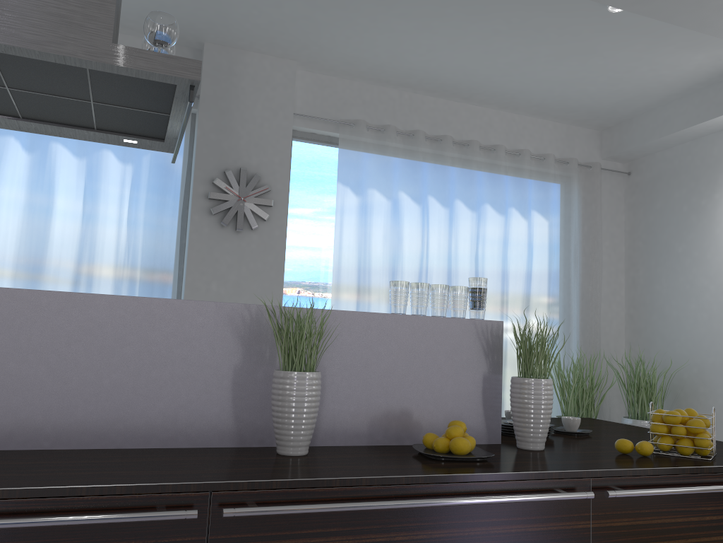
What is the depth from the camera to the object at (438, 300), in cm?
230.3
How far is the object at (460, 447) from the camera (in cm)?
192.9
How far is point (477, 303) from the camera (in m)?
2.324
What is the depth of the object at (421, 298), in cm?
227.5
